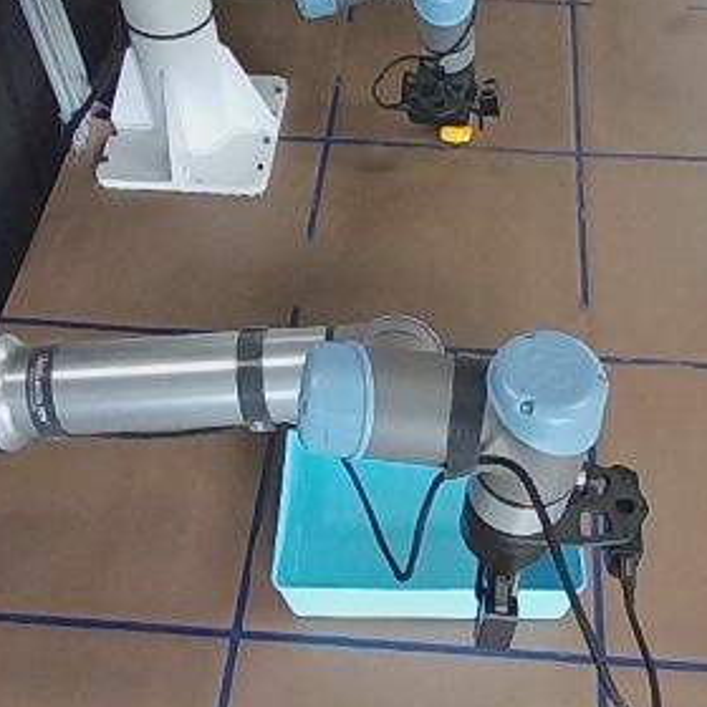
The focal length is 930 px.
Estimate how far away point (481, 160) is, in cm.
145.7
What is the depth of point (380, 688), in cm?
99.0
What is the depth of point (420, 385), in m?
0.58
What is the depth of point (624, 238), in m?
1.36
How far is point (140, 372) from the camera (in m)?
0.71
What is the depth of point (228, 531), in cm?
109.3
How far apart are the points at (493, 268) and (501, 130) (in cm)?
29.2
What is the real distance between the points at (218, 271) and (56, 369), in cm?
61.8
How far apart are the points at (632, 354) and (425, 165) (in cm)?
45.7
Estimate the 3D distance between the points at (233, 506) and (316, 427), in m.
0.56
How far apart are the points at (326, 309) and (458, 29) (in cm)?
40.6
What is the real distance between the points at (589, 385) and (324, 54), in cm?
121.7
